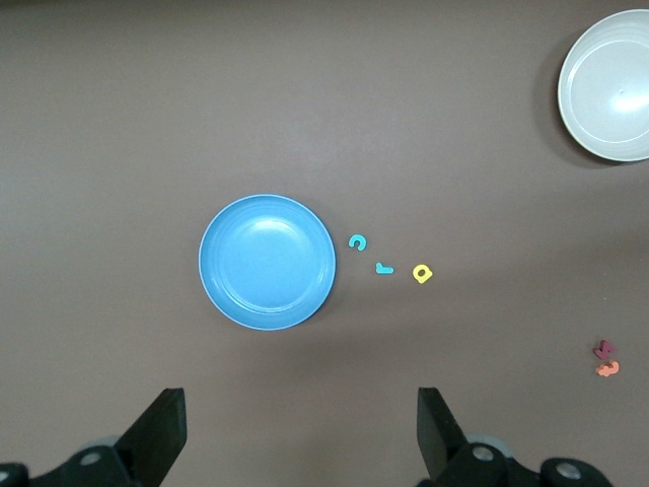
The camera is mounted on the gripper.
- Up or down from the gripper's aim in the wrist cam: how far to the blue plate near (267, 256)? Answer in a sentence.
- In the wrist camera image, the vertical offset of the blue plate from the gripper's pointing line is 1.3 centimetres up.
- For alignment with the blue plate, what lateral step should the arm take? Answer in a sentence.
- The lateral shift required before the jaws line up with the blue plate is 8.0 centimetres left.
